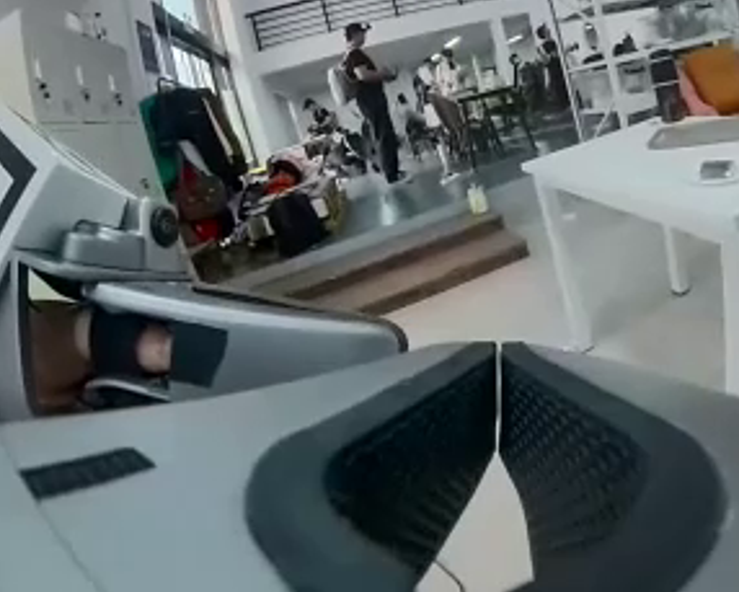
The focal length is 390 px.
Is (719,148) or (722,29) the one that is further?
(722,29)

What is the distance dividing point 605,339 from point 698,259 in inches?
26.48

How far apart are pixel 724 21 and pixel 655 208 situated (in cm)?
323.8

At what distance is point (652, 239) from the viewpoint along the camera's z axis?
1.74m

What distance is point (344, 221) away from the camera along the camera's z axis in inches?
133.99

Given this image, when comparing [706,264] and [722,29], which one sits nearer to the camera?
[706,264]

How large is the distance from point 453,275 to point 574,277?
1.09m

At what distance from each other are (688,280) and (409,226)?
1.96 m

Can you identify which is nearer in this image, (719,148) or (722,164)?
(722,164)

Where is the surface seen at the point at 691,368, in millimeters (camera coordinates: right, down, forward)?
(1009, 324, 1055)

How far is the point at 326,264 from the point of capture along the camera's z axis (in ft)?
9.11

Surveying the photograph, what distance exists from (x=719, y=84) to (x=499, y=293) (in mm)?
1965

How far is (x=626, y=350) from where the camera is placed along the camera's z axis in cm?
126.7

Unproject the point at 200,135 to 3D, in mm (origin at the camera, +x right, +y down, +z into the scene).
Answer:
(-1355, -1119, 2900)

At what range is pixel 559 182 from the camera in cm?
91.5

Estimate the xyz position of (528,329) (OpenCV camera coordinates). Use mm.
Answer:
(689, 179, 1706)

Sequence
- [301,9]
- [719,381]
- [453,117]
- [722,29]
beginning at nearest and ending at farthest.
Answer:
[719,381] → [722,29] → [453,117] → [301,9]

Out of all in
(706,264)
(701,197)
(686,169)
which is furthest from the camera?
(706,264)

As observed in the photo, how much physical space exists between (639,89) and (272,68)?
20.780 ft

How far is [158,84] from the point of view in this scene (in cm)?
268.1

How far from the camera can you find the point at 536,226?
2543 mm

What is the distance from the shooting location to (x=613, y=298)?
5.029 feet

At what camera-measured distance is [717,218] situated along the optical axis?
0.42m
